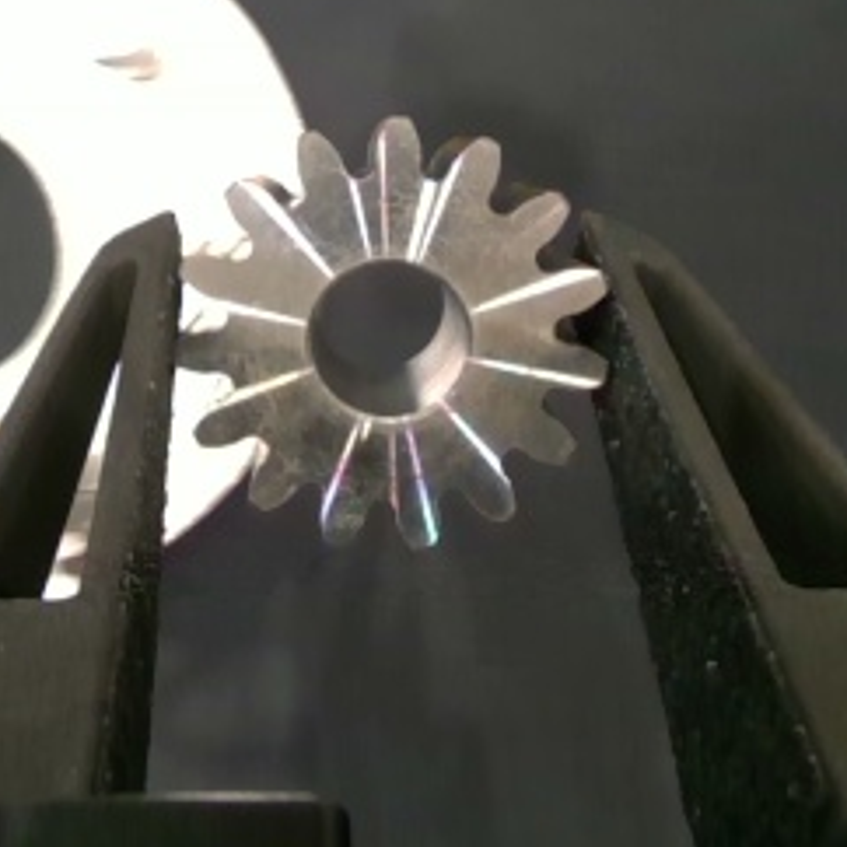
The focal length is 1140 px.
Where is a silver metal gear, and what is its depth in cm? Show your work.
Location: (390, 435)
Opposite edges: (393, 120), (393, 509)
Span in pixels = 509 - 120 = 389 px
True span: about 3.8 cm
Distance = focal length * true span / span in pixels = 1140 * 3.8 / 389 = 11.1 cm
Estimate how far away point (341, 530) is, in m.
0.113
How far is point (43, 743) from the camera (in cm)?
6.7
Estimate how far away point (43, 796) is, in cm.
6.5
